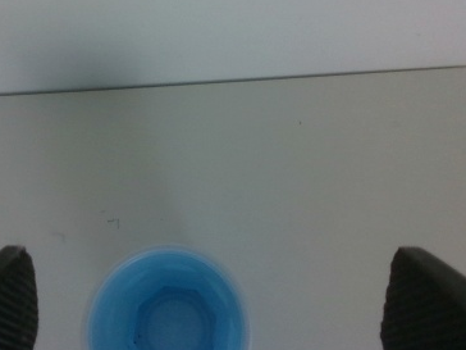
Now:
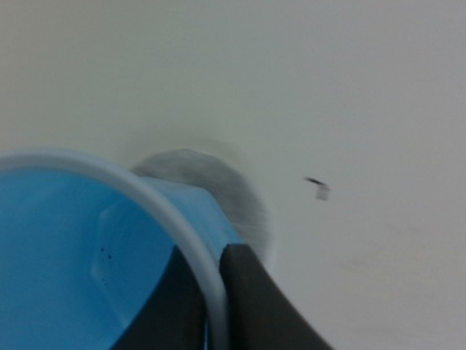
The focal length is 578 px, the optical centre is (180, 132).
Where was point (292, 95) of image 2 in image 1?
out of view
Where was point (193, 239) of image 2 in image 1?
moved
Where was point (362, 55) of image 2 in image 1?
out of view
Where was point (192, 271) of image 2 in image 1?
on the gripper
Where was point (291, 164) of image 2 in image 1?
out of view
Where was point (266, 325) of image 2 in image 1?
on the gripper
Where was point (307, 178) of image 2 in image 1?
out of view
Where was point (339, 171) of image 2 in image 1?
out of view
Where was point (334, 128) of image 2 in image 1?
out of view
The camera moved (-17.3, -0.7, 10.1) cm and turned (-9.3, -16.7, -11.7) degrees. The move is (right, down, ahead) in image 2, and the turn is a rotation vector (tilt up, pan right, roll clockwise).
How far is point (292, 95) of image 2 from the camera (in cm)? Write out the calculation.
In image 1: out of view, so can't triangulate
Depth ≈ 30.3 cm
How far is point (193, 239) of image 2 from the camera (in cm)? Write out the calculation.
In image 1: it moved, so can't triangulate
Depth ≈ 11.1 cm
